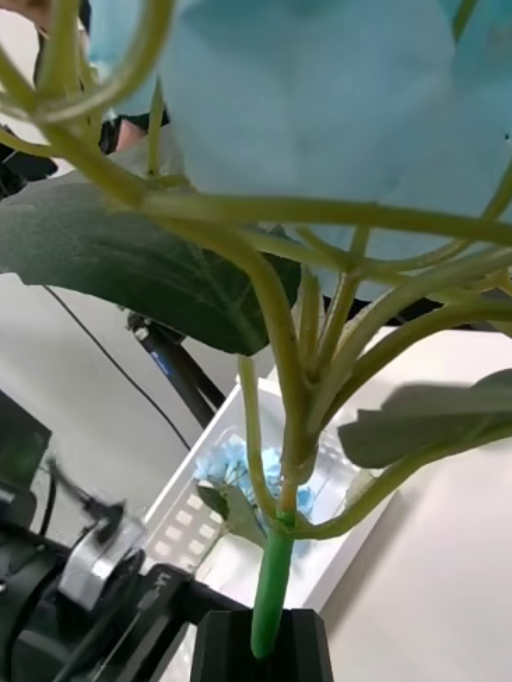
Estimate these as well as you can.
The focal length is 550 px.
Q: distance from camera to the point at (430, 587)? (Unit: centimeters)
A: About 47.3 cm
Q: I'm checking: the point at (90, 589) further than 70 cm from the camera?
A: No
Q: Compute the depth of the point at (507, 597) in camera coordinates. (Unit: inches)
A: About 16.5 in
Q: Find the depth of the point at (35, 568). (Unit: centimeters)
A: About 32.6 cm
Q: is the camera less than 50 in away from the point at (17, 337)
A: No
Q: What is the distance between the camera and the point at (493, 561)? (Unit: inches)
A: About 17.5 in
